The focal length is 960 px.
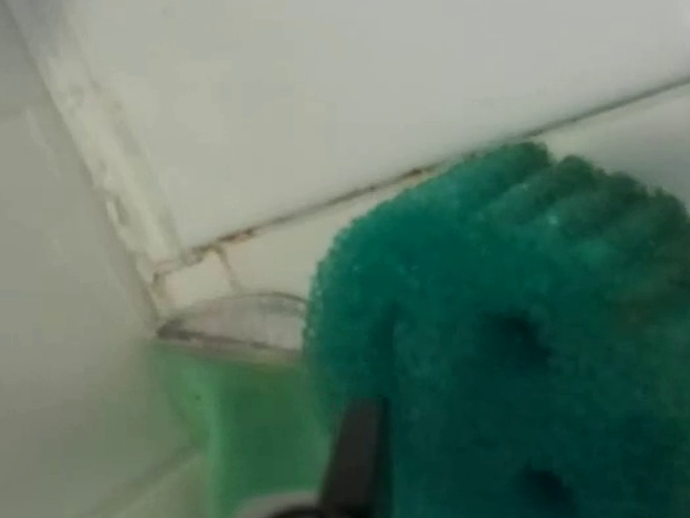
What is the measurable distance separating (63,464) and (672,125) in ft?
0.574

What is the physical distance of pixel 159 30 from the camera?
0.886 ft

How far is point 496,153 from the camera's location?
20.0 centimetres

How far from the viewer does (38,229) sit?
0.277 meters

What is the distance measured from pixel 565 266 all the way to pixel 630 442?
0.110 ft

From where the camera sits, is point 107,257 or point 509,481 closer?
point 509,481

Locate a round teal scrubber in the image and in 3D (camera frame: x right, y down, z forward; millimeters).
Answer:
(561, 375), at (40, 21, 171)

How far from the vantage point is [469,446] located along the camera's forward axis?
0.623ft

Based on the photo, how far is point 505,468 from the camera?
185 mm

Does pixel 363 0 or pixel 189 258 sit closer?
pixel 363 0

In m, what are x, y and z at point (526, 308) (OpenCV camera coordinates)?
(0.033, 0.009, 0.173)

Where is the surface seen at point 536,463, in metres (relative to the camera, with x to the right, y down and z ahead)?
(0.037, 0.039, 0.180)

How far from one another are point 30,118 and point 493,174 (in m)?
0.153

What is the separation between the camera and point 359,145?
0.239 metres

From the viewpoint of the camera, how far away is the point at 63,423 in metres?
0.263

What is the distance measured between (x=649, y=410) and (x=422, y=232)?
0.178 ft

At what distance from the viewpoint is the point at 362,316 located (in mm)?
200

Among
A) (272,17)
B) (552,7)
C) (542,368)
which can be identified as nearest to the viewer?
(542,368)
